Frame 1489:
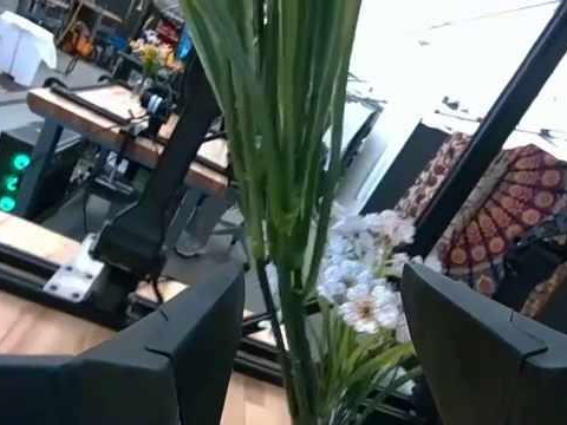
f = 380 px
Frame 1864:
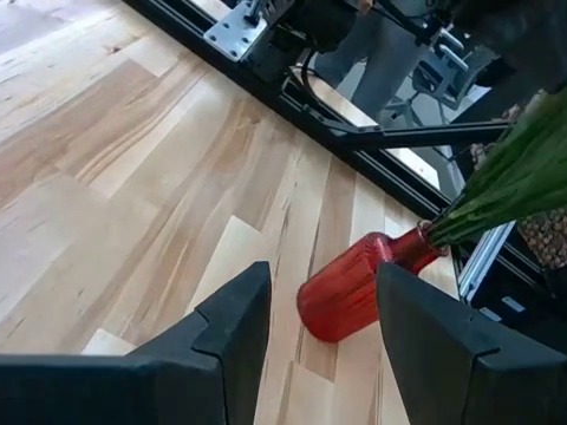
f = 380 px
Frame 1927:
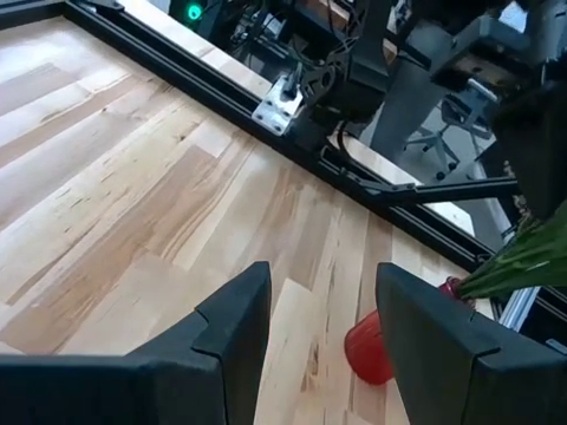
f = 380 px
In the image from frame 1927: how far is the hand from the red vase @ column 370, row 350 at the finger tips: The gap is 27.2 cm.
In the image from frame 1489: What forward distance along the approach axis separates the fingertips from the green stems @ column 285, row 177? 1.2 cm.
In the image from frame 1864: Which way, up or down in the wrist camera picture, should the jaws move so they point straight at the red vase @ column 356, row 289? Down, in the image.
